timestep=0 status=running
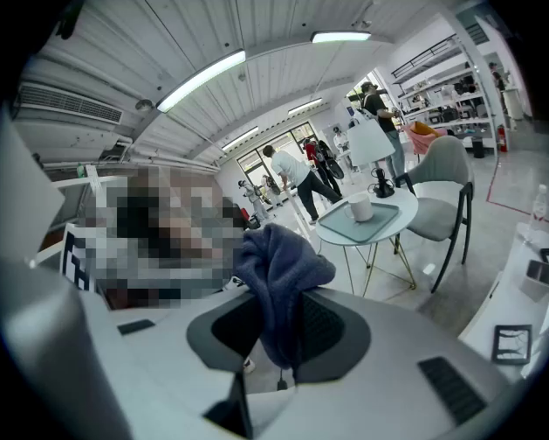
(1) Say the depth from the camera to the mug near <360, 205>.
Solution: From the viewpoint of this photo, the mug near <360, 205> is 438 millimetres away.
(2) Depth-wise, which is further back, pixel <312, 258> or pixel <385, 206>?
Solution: In terms of distance to the camera, between pixel <312, 258> and pixel <385, 206> the larger belongs to pixel <385, 206>.
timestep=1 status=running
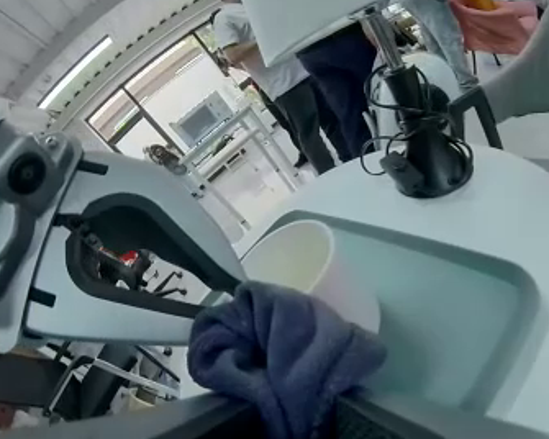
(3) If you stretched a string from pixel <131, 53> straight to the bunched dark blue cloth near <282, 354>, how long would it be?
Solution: The distance of pixel <131, 53> from the bunched dark blue cloth near <282, 354> is about 5219 millimetres.
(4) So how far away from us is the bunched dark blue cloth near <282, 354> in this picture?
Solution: The bunched dark blue cloth near <282, 354> lies at roughly 85 millimetres from the camera.
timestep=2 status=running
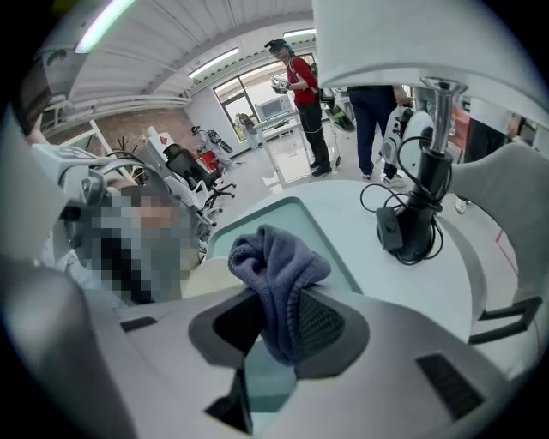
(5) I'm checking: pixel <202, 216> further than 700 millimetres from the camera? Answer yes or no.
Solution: Yes.
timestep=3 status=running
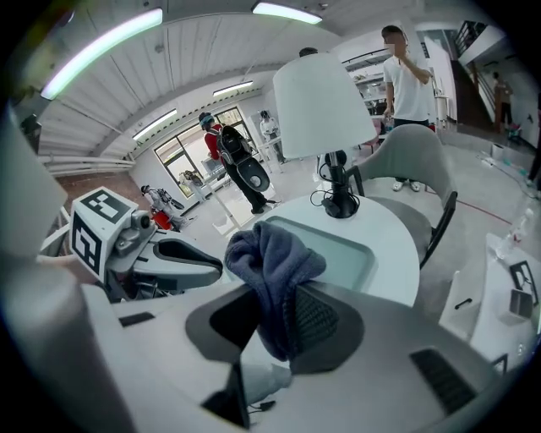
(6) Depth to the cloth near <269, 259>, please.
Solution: From where the picture was taken, the cloth near <269, 259> is about 94 millimetres away.
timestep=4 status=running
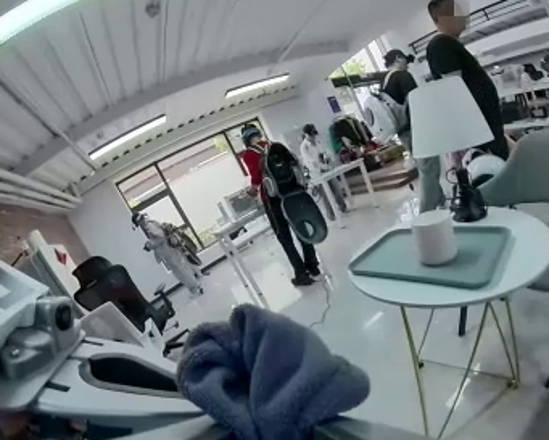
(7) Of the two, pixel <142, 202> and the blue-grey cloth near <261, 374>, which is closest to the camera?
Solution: The nearer to the camera, of pixel <142, 202> and the blue-grey cloth near <261, 374>, is the blue-grey cloth near <261, 374>.
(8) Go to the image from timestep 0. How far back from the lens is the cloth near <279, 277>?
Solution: Relative to the camera, the cloth near <279, 277> sits at a depth of 88 millimetres.
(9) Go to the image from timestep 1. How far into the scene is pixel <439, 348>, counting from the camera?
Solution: The z-distance from the camera to pixel <439, 348> is 133 millimetres.
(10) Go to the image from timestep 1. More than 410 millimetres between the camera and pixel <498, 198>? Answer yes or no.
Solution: No.
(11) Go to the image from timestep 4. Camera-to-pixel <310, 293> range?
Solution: The estimated depth of pixel <310, 293> from the camera is 2009 millimetres.
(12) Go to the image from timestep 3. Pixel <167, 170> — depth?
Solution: The distance from the camera to pixel <167, 170> is 3373 millimetres.
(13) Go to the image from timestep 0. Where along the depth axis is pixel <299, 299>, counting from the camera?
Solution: The z-distance from the camera to pixel <299, 299> is 86 millimetres.
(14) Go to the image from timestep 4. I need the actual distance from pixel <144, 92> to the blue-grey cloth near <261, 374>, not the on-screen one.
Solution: The distance of pixel <144, 92> from the blue-grey cloth near <261, 374> is about 3828 millimetres.
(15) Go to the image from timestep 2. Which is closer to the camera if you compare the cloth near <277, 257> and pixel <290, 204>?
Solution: Of the two, the cloth near <277, 257> and pixel <290, 204>, the one nearest the camera is the cloth near <277, 257>.
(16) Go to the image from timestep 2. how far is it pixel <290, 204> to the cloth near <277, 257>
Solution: Measured point to point, pixel <290, 204> and the cloth near <277, 257> are 206 millimetres apart.
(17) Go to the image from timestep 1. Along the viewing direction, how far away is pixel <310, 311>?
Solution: The depth at pixel <310, 311> is 95 millimetres.
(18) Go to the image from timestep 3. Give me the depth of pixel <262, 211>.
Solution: The photo places pixel <262, 211> at a depth of 2003 millimetres.
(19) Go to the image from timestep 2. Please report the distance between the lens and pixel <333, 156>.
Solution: The z-distance from the camera to pixel <333, 156> is 1776 millimetres.
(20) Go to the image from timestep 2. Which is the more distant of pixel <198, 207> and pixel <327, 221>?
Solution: Measured from the camera, the farther of pixel <198, 207> and pixel <327, 221> is pixel <198, 207>.
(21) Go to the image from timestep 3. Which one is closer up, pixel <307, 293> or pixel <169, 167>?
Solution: Of pixel <307, 293> and pixel <169, 167>, the camera is closer to pixel <307, 293>.
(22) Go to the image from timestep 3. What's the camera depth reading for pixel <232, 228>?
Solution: Pixel <232, 228> sits 1994 millimetres from the camera.
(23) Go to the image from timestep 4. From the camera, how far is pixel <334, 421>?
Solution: Along the camera's viewing axis, pixel <334, 421> is 69 millimetres out.
